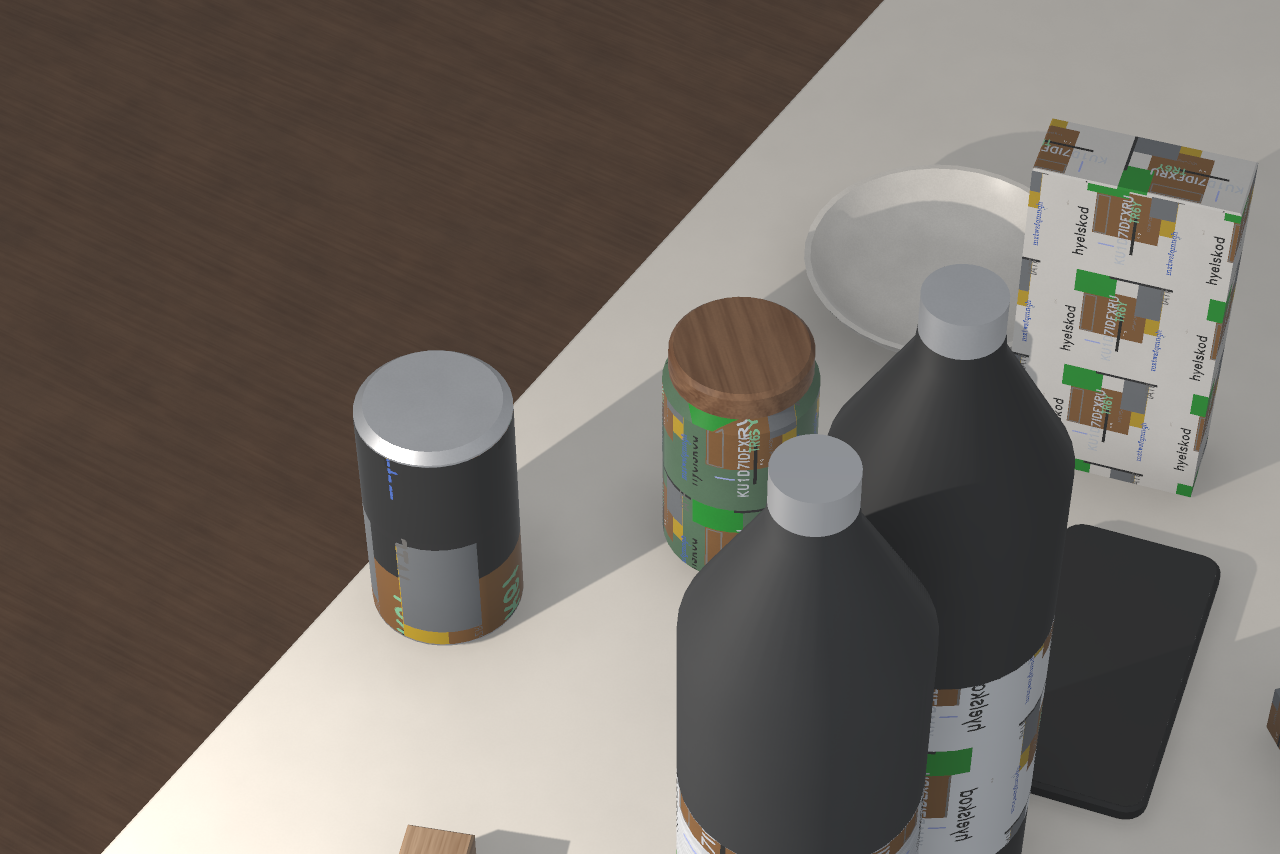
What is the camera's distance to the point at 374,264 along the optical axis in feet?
9.208

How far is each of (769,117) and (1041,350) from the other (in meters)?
1.623

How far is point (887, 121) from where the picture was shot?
155.7 centimetres

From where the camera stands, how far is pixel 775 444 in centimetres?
128.0

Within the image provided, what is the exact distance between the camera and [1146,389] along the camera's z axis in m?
1.339

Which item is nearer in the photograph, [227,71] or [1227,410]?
[1227,410]

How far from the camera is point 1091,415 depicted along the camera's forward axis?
1.361 meters

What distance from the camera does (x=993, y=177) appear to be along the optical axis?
1.488 metres

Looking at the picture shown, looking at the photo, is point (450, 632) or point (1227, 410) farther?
point (1227, 410)

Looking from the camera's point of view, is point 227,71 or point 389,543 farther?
point 227,71

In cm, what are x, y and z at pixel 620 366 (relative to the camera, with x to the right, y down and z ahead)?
(-0.9, -2.8, 143.8)

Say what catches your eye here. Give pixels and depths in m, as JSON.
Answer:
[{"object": "can", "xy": [440, 496], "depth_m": 1.247}, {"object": "jar", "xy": [730, 416], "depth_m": 1.268}]

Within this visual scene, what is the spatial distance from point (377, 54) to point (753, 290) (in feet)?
5.254

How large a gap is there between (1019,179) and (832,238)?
0.115 m

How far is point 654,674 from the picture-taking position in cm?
131.0

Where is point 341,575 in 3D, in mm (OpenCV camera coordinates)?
(-249, 124, 2548)

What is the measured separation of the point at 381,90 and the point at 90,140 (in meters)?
0.284

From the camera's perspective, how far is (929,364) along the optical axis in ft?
3.384
